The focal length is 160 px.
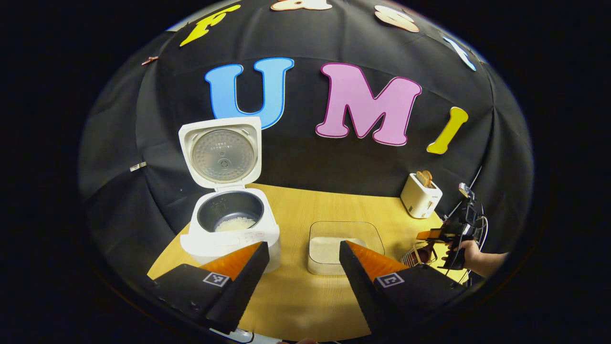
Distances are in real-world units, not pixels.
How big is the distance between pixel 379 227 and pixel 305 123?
534 millimetres

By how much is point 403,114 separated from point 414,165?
0.279 meters

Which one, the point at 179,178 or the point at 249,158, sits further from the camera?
the point at 179,178

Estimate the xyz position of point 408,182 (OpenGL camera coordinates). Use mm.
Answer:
(495, -25, -615)

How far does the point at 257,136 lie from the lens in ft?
1.316

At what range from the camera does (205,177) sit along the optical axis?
0.416 metres

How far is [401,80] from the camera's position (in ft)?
1.066

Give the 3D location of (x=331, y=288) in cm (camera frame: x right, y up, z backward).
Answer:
(7.2, -34.5, -31.1)

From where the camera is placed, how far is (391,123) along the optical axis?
442mm

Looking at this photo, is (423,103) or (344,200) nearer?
(423,103)

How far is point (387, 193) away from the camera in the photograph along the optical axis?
0.688 meters

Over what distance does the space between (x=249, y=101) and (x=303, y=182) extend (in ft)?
1.486

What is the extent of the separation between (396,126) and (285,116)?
39.3 centimetres

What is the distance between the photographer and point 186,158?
344mm

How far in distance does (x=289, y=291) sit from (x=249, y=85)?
717 millimetres

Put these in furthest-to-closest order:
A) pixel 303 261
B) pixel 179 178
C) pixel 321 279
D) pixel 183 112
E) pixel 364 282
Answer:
pixel 179 178 > pixel 183 112 > pixel 303 261 > pixel 321 279 > pixel 364 282

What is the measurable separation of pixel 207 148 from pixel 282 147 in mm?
279

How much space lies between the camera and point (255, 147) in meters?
0.427

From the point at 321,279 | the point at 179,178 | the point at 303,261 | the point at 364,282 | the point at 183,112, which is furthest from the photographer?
the point at 179,178

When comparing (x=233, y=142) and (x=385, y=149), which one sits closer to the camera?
(x=233, y=142)

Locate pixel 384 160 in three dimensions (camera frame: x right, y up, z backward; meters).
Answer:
(0.319, 0.080, -0.563)

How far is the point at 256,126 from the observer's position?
1.248ft

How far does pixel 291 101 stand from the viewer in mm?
439
